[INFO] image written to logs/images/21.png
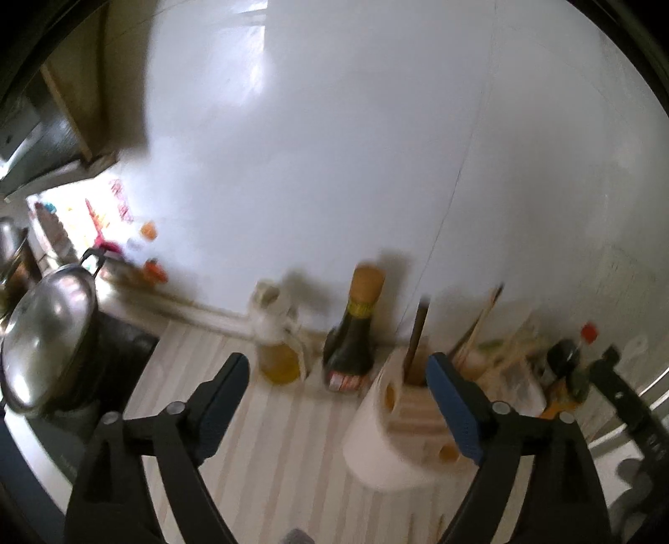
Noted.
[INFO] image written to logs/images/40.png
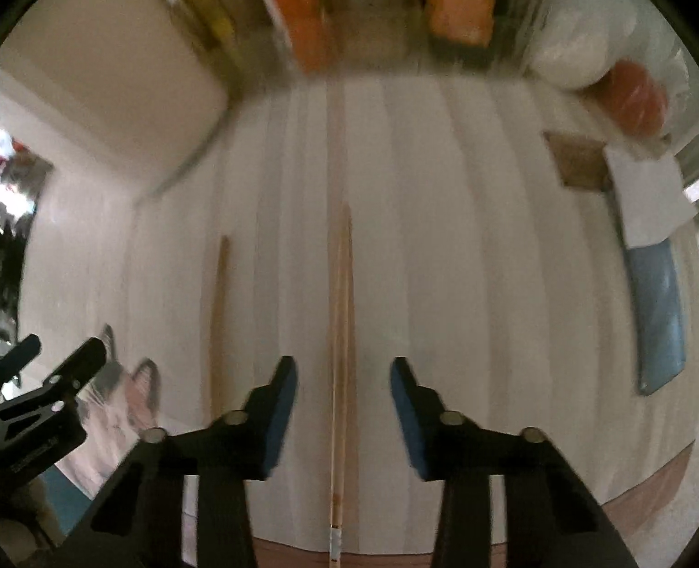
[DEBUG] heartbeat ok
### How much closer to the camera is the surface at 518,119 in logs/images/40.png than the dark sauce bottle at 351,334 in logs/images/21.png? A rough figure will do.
16 centimetres

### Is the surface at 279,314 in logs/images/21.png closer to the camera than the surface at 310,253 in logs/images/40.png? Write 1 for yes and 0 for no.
0

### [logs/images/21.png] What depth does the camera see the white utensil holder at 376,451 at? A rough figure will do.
20 centimetres

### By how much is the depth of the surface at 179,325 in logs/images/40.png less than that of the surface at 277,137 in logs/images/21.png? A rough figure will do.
5 centimetres

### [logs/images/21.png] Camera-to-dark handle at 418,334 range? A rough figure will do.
19 centimetres

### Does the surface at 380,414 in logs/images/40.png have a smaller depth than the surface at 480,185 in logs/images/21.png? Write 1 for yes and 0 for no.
1

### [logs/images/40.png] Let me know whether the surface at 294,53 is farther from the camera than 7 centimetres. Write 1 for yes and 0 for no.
1

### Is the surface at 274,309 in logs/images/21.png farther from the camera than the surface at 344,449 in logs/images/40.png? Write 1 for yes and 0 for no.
1

